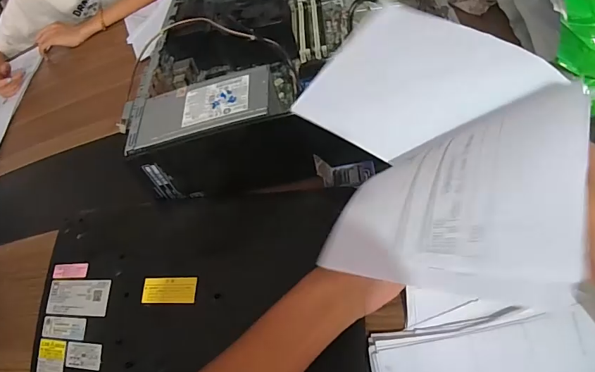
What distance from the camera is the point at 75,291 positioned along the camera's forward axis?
1.400ft

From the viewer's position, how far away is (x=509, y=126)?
10.12 inches

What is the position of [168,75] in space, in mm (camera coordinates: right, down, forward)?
(-183, -153, 568)

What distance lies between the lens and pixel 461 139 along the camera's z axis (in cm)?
27.3

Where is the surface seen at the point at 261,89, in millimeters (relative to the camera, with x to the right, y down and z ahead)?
(-38, -95, 421)

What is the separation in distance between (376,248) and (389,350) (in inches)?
5.27

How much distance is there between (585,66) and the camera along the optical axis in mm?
382

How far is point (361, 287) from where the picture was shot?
30.7cm

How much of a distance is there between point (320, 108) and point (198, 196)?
0.536ft

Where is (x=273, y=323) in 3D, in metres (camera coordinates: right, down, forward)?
(-0.020, 0.096, 0.297)

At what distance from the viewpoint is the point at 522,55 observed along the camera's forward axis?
31.9 centimetres

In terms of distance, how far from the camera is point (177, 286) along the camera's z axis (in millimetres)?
395

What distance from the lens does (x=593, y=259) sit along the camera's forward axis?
0.842 feet

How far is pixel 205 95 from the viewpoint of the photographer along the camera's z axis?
0.44 metres
